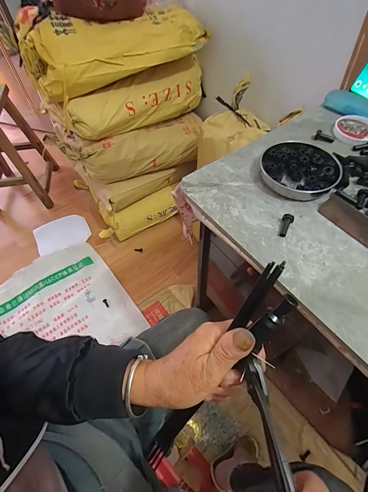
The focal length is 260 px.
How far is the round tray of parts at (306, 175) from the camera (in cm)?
48.3
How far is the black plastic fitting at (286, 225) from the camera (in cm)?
41.7
